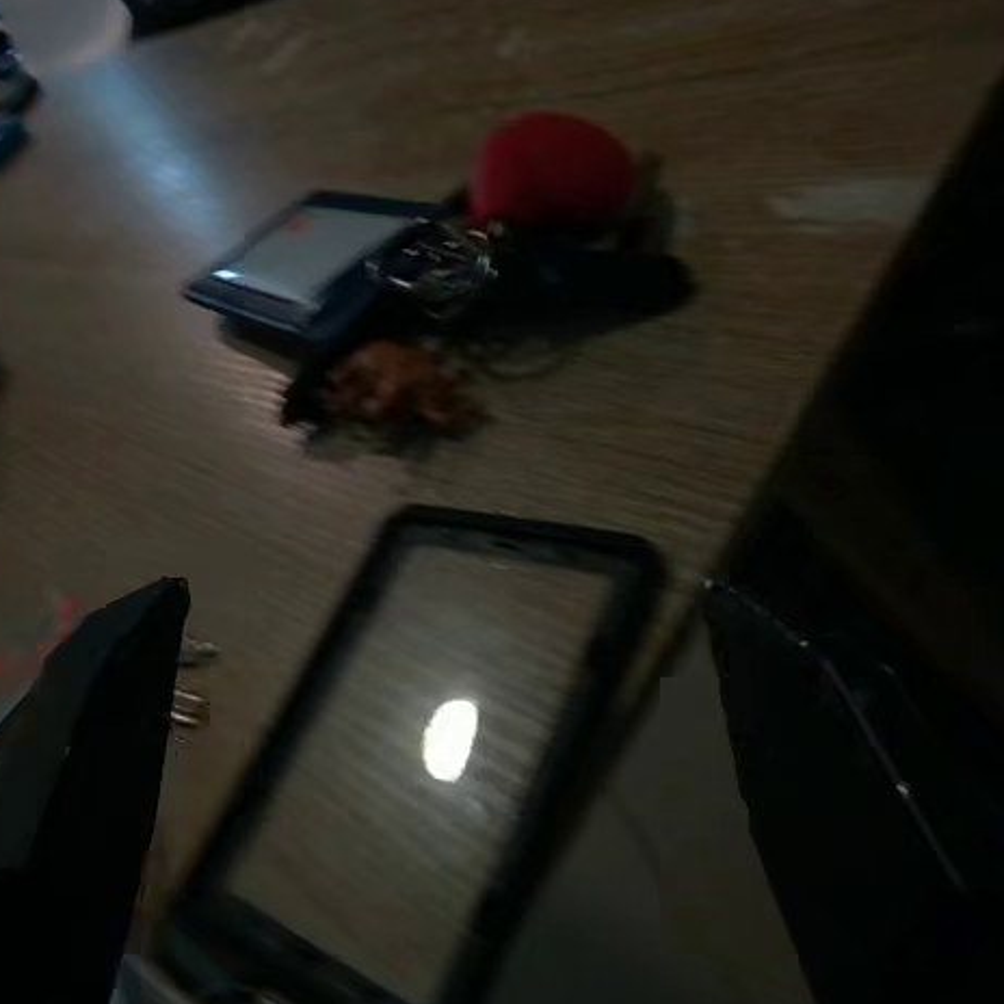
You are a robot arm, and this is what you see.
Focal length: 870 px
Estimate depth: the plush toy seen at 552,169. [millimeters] 220 mm
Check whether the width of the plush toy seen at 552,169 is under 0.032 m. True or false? false
